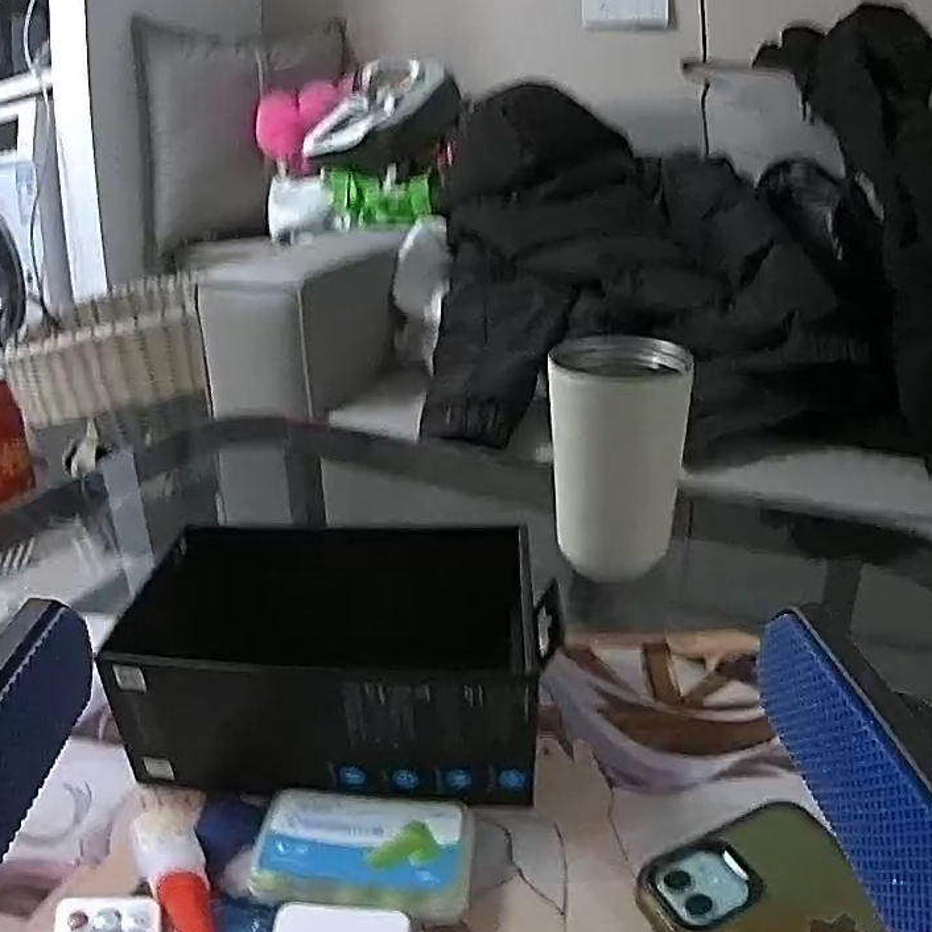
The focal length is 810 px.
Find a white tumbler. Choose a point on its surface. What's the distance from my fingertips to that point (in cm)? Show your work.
Where the fingertips would meet: pixel (432, 608), depth: about 12.9 cm
White tumbler: pixel (619, 395), depth: about 41.9 cm
Ahead = object depth - fingertip depth = 41.9 - 12.9 = 29.0 cm
Right of the fingertips: about 10.1 cm
Down from the fingertips: about -3.1 cm
Distance = sqrt(ahead^2 + right^2 + down^2) = sqrt(29.0^2 + 10.1^2 + (-3.1)^2) = 30.9 cm
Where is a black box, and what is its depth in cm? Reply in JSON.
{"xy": [421, 681], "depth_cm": 27.8}
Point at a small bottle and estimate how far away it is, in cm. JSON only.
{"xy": [164, 831], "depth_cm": 26.1}
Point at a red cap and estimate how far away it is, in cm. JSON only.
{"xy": [186, 897], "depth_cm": 22.5}
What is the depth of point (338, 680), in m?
0.281
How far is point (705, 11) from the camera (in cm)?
129.1
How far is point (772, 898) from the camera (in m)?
0.224
